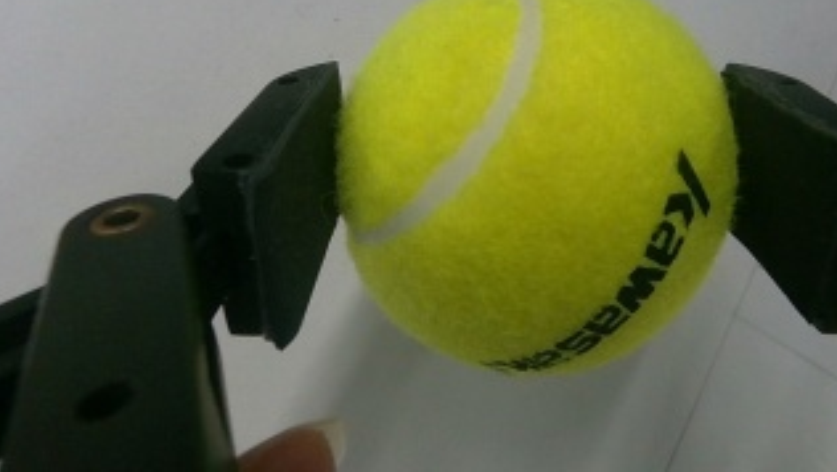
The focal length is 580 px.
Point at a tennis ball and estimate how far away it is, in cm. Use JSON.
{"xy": [536, 149], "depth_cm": 7.8}
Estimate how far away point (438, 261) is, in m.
0.084
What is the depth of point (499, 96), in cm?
8.0
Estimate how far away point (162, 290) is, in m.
0.062
